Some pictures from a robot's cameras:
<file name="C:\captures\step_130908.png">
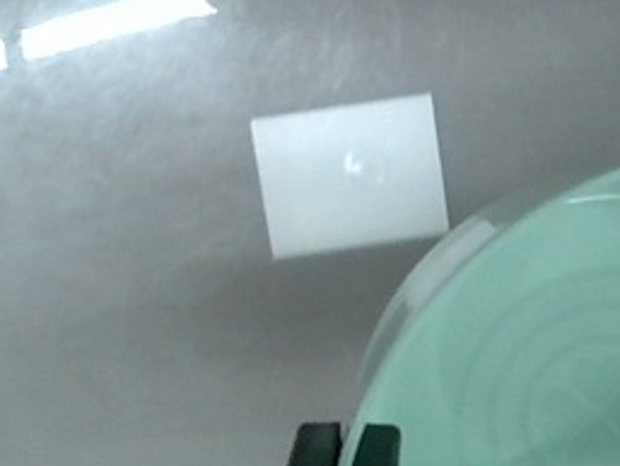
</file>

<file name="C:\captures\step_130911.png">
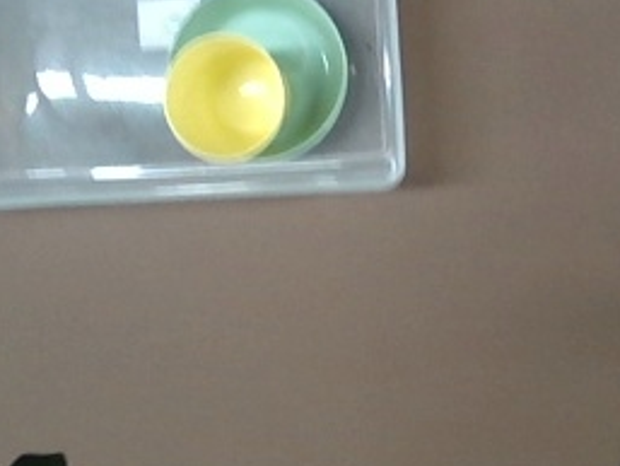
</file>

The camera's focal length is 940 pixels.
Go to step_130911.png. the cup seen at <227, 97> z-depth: 59 cm
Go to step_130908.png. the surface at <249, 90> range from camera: 23 cm
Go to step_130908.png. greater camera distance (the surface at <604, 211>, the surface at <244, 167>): the surface at <244, 167>
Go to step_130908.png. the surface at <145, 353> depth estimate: 25 cm
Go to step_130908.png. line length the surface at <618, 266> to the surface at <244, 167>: 9 cm
